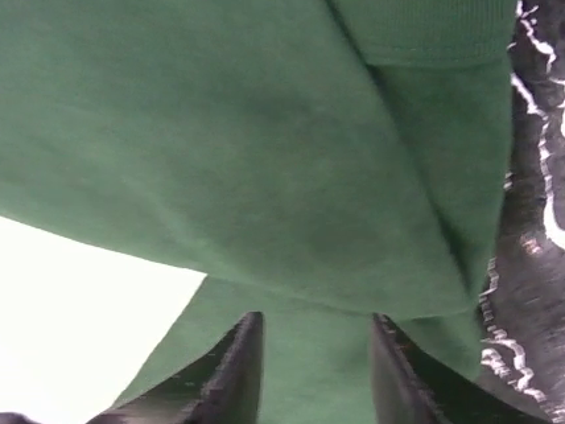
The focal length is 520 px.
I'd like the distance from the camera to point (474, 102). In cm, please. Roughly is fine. 14 cm
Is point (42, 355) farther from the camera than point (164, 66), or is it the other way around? Point (42, 355)
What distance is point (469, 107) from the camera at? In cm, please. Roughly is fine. 14 cm
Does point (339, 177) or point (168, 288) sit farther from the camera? Point (168, 288)
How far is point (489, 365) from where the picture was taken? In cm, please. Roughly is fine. 18 cm
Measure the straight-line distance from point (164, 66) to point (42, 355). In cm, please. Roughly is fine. 15 cm
